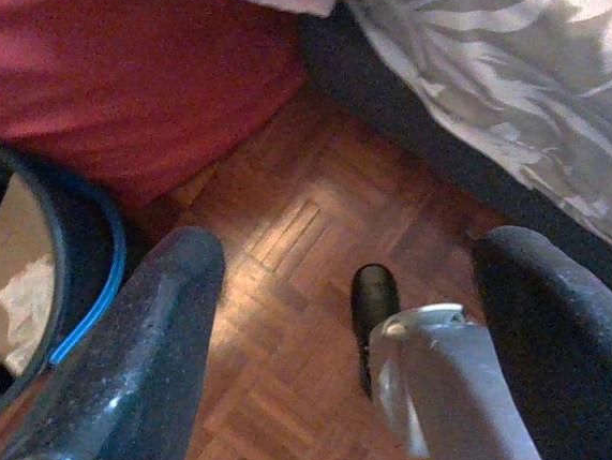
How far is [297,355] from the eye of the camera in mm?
654

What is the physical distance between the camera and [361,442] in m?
0.632

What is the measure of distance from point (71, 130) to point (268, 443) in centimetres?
50.0

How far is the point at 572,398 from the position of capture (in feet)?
0.215

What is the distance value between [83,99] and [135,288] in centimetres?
40.6

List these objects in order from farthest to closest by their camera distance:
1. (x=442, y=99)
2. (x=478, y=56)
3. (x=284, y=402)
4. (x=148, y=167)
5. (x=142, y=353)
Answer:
(x=284, y=402)
(x=148, y=167)
(x=442, y=99)
(x=478, y=56)
(x=142, y=353)

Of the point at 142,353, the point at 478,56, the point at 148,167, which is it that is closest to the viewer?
the point at 142,353

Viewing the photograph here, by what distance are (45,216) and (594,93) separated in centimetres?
47.1

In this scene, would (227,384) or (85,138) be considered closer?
(85,138)

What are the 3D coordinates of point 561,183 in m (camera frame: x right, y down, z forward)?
(0.249, -0.045, 0.414)

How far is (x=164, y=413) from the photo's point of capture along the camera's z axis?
2.62 inches

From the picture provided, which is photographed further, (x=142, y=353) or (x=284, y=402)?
(x=284, y=402)

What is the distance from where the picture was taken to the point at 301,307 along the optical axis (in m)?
0.662

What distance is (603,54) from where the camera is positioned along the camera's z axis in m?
0.265

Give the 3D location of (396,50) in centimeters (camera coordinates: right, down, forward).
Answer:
(8.6, -17.2, 41.0)

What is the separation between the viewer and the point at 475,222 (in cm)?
64.8

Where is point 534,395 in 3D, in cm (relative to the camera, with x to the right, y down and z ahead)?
(4.1, 2.9, 7.6)

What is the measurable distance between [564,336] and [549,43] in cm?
28.7

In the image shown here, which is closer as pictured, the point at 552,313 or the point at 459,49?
the point at 552,313

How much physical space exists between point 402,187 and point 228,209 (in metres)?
0.274

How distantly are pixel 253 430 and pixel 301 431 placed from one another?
0.073m

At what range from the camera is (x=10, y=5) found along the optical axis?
32.0cm

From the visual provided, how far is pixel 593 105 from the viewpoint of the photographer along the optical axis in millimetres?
304
